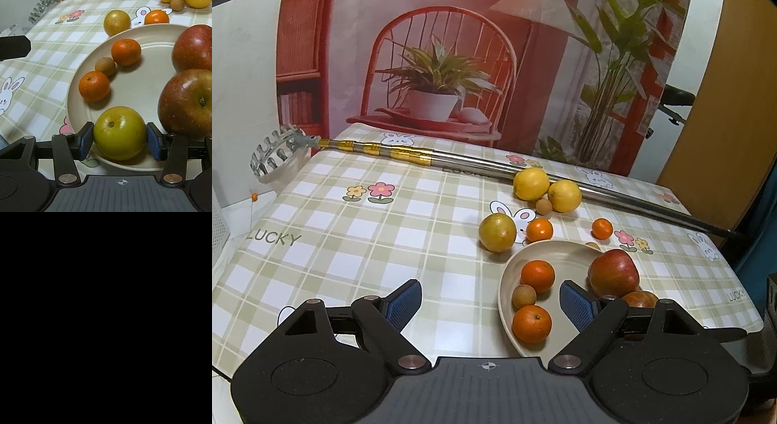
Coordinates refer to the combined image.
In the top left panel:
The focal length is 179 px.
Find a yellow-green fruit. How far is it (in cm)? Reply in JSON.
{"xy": [119, 132], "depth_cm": 12.6}
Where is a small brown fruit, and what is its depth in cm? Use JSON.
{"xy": [105, 67], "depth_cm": 22.4}
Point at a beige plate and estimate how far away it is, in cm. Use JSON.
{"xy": [147, 82], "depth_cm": 21.5}
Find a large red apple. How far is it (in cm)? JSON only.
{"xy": [196, 100], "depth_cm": 11.9}
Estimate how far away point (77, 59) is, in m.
0.30
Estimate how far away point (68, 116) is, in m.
0.19
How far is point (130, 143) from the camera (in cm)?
12.6
